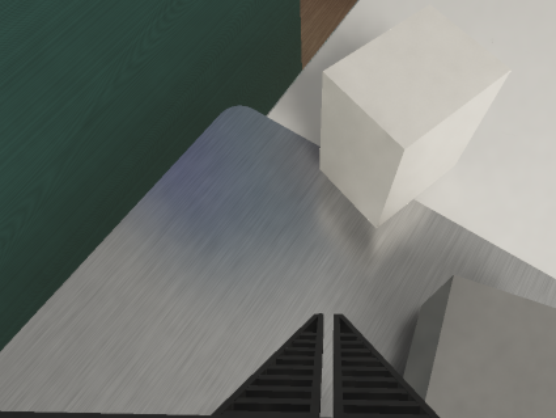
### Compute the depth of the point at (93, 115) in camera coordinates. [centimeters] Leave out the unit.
60.1

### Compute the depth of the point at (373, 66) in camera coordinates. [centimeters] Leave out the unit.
18.9

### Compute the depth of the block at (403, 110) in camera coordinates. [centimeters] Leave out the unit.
17.8

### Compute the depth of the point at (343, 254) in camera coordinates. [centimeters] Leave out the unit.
23.9

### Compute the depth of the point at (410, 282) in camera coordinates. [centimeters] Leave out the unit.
22.9

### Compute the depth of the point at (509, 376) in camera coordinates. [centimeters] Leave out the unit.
15.1

